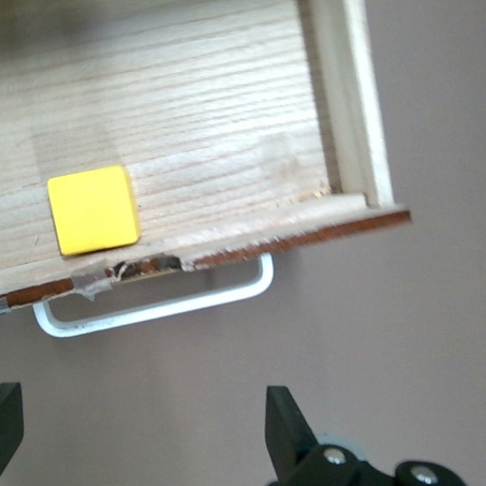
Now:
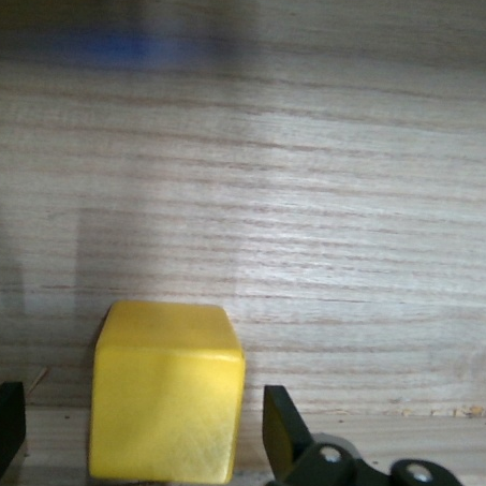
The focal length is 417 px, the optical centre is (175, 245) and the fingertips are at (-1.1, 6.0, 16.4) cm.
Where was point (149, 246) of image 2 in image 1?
[76, 147]
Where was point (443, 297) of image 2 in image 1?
[256, 131]
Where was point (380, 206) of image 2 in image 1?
[199, 87]
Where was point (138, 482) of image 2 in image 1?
[89, 253]
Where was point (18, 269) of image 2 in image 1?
[7, 180]
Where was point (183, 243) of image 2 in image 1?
[94, 139]
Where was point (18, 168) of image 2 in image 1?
out of view
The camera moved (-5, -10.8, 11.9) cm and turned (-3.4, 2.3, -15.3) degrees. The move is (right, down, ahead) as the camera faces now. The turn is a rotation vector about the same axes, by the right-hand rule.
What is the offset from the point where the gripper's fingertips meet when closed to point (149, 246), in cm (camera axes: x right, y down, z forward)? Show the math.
In image 1: (76, 147)
Lens distortion: small
Corrected for the turn = (76, 147) rotated by (3.4, -2.3, 15.3) degrees = (90, 94)
Disparity in y = 94 - 246 = -152 px
Pixels from centre = 94 - 245 = -151 px
Depth = (focal length * move down - pixels from centre * move ahead) / disparity = (417 * (-10.8) - (-151) * 11.9) / (-152) = (-4503.6 - (-1796.9)) / (-152) = -2706.7 / (-152) = 17.8 cm
Right of the camera = (x - centre x) * depth / focal length = (149 - 175) * 17.8 / 417 = -1.1 cm
Down from the camera = (y - centre y) * depth / focal length = (246 - 245) * 17.8 / 417 = 0.0 cm
From the fingertips = (right, down, depth) - fingertips = (-1.1, 0.0, 17.8) - (-1.1, 6.0, 16.4) = (0.0, -6.0, 1.4) cm
Between the fingers? no
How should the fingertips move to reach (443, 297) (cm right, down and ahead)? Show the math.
In image 1: (256, 131)
Lens distortion: small
Corrected for the turn = (256, 131) rotated by (3.4, -2.3, 15.3) degrees = (271, 129)
Disparity in x = 271 - 443 = -172 px
Pixels from centre = 271 - 175 = 96 px
Depth = (focal length * move right - pixels from centre * move ahead) / disparity = (417 * (-5) - 96 * 11.9) / (-172) = (-2085 - 1142.4) / (-172) = -3227.4 / (-172) = 18.8 cm
Right of the camera ~ 12.3 cm
Down from the camera ~ 2.4 cm
From the fingertips = (right, down, depth) - fingertips = (12.3, 2.4, 18.8) - (-1.1, 6.0, 16.4) = (13.4, -3.6, 2.4) cm
Between the fingers? no
